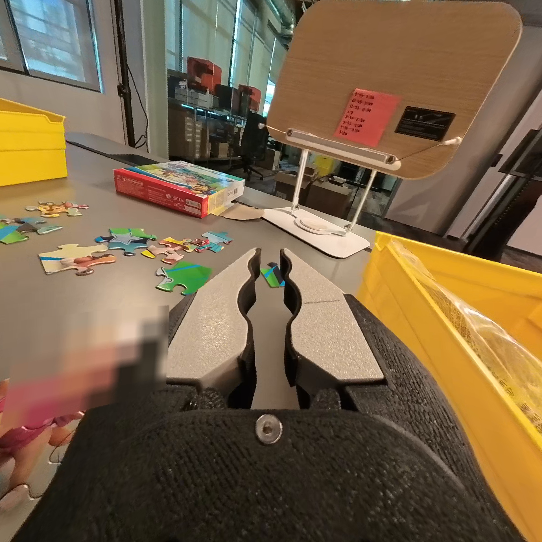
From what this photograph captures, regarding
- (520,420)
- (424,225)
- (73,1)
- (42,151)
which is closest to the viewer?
(520,420)

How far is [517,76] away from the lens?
266.6 cm

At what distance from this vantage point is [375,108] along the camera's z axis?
380 mm

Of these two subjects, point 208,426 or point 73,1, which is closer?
point 208,426

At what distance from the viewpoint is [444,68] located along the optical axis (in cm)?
33.7

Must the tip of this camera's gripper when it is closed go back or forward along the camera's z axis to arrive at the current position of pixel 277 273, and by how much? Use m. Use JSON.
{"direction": "forward", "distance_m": 0.165}

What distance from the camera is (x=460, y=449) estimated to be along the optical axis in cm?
5.0

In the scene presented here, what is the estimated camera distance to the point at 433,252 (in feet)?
0.77

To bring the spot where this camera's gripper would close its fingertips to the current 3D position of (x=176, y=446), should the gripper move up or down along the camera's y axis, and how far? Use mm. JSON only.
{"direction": "down", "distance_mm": 50}

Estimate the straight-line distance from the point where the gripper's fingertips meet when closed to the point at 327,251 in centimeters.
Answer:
27.9

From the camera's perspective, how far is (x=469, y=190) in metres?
3.24

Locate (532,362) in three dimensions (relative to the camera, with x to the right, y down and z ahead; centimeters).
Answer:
(11.1, 3.9, 9.6)

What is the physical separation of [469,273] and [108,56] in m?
4.06

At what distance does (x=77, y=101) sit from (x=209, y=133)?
5.830ft

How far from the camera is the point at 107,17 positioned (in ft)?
8.23

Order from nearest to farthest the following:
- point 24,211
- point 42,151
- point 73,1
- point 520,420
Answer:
point 520,420 → point 24,211 → point 42,151 → point 73,1

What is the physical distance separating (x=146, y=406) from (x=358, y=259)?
417mm

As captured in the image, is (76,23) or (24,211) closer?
(24,211)

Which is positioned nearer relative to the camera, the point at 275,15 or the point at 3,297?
the point at 3,297

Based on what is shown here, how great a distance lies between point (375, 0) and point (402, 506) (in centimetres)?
59.3

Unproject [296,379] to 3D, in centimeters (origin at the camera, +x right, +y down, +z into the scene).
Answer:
(0.9, 3.7, 7.7)

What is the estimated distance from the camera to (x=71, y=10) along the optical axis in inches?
90.05

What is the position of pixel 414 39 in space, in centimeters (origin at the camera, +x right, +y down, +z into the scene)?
(21.9, -35.5, 34.8)

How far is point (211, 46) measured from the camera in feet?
12.96

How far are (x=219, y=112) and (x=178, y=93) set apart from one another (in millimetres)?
683

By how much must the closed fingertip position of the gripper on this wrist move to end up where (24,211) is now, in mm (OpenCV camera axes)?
(-332, -67, 153)

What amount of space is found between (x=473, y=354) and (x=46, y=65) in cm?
380.9
